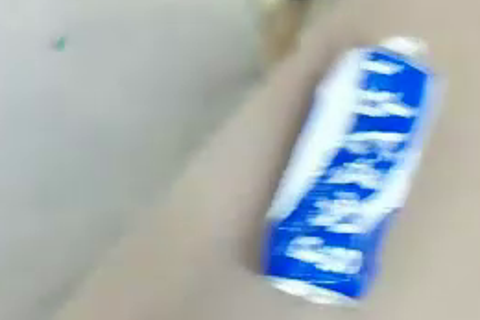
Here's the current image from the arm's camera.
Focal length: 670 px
How far should the jaws open to grab the blue-and-white can at pixel x=351, y=172? Use m.

0.060m

Whats the length of the blue-and-white can at pixel x=351, y=172
Use m.

0.141m

